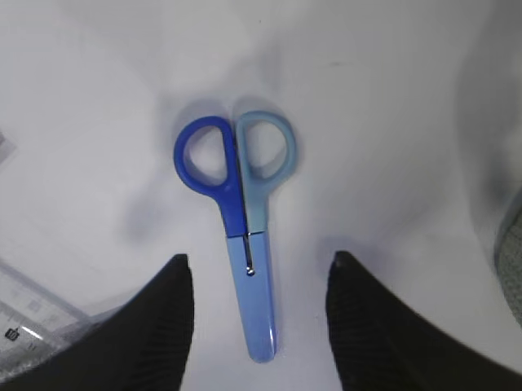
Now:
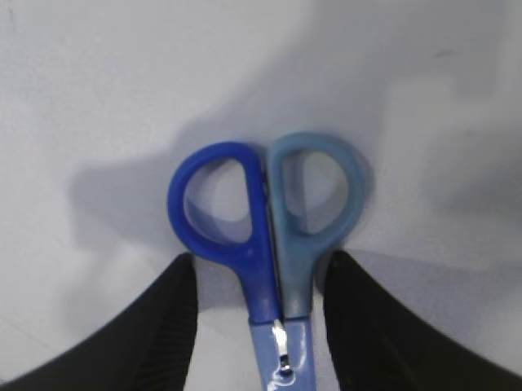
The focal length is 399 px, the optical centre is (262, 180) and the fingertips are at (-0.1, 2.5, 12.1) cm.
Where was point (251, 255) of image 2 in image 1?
[228, 190]
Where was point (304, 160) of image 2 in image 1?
[259, 131]
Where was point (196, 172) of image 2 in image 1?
[191, 136]
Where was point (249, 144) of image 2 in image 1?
[224, 119]
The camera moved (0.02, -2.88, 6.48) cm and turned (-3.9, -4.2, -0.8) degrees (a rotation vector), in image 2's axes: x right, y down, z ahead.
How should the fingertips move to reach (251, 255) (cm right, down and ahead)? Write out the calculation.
Match in image 1: (228, 190)
Lens distortion: small
With the camera's turn undone = (228, 190) rotated by (3.9, 4.2, 0.8) degrees = (257, 163)
Shift in y = 163 - 255 = -92 px
Pixels from centre = 163 - 180 = -17 px
Depth = (focal length * move down - pixels from centre * move ahead) / shift = (399 * (-2.88) - (-17) * 6.48) / (-92) = (-1149.12 - (-110.16)) / (-92) = -1038.96 / (-92) = 11.3 cm
Right of the camera = (x - centre x) * depth / focal length = (251 - 262) * 11.3 / 399 = -0.3 cm
Down from the camera = (y - centre y) * depth / focal length = (255 - 180) * 11.3 / 399 = 2.1 cm
Offset = (right, down, depth) - fingertips = (-0.3, 2.1, 11.3) - (-0.1, 2.5, 12.1) = (-0.2, -0.4, -0.8) cm
Between the fingers? yes
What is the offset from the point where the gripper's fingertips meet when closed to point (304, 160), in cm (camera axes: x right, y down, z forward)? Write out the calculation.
Match in image 1: (259, 131)
Lens distortion: small
With the camera's turn undone = (259, 131) rotated by (3.9, 4.2, 0.8) degrees = (289, 103)
Shift in y = 103 - 160 = -57 px
Pixels from centre = 103 - 180 = -77 px
Depth = (focal length * move down - pixels from centre * move ahead) / shift = (399 * (-2.88) - (-77) * 6.48) / (-57) = (-1149.12 - (-498.96)) / (-57) = -650.16 / (-57) = 11.4 cm
Right of the camera = (x - centre x) * depth / focal length = (304 - 262) * 11.4 / 399 = 1.2 cm
Down from the camera = (y - centre y) * depth / focal length = (160 - 180) * 11.4 / 399 = -0.6 cm
Offset = (right, down, depth) - fingertips = (1.2, -0.6, 11.4) - (-0.1, 2.5, 12.1) = (1.3, -3.1, -0.7) cm
Between the fingers? no
